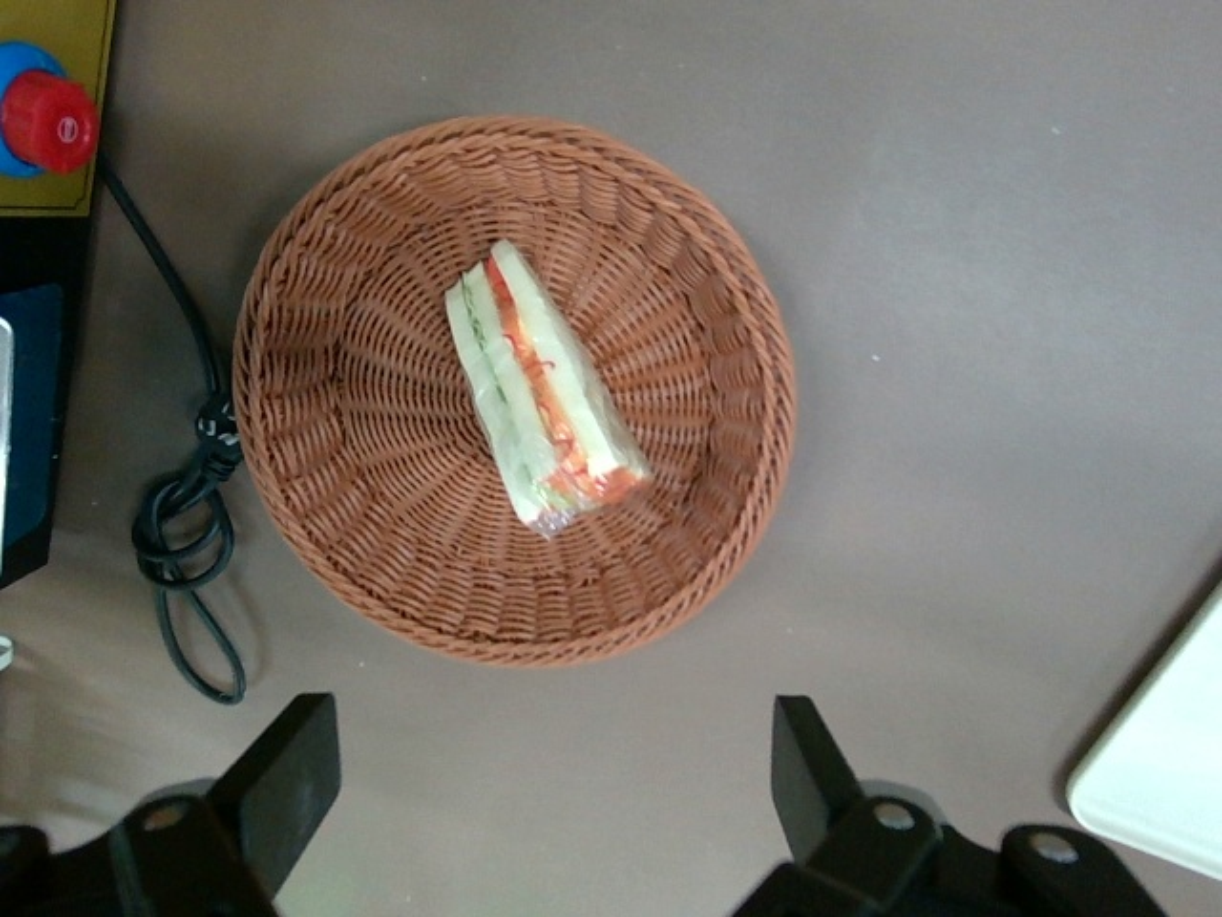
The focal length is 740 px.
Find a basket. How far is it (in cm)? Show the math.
Pixel: (743, 363)
Endpoints: (235, 391), (793, 391)
Apparent size = 793 - 235 = 558 px
True size ≈ 28.8 cm
Distance = focal length · true size / apparent size = 740 · 28.8 / 558 = 38.2 cm
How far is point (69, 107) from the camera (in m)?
0.332
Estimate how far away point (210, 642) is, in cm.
50.1
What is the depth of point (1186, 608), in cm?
45.7
